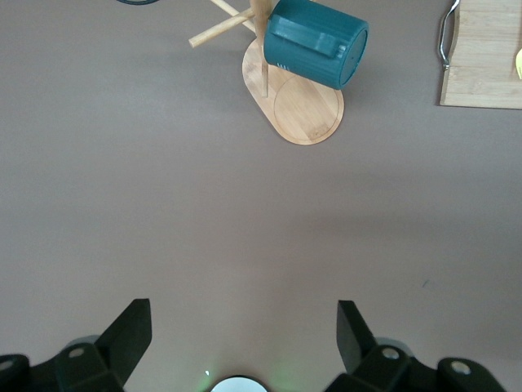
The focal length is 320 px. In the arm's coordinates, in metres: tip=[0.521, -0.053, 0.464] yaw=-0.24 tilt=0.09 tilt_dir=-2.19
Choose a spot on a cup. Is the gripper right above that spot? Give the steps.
Cup: at (314, 42)
Spot straight below the gripper: (266, 190)
Gap right in the picture ≈ 0.061 m
Gap up in the picture ≈ 0.193 m
Picture right, in the arm's axes = (cos(yaw), sin(yaw)) = (cos(-0.24), sin(-0.24)) = (0.971, -0.238)
Picture up, in the arm's axes = (-sin(yaw), cos(yaw)) = (0.238, 0.971)
Move = gap right × picture right + gap up × picture up = 0.061 × (0.971, -0.238) + 0.193 × (0.238, 0.971) = (0.105, 0.173) m
New position = tip + move = (0.521, -0.053) + (0.105, 0.173) = (0.626, 0.120) m
Distance to move = √(0.105² + 0.173²) = 0.202 m
Lined up (within 0.02 m)? 0.202 ≥ 0.02, so no
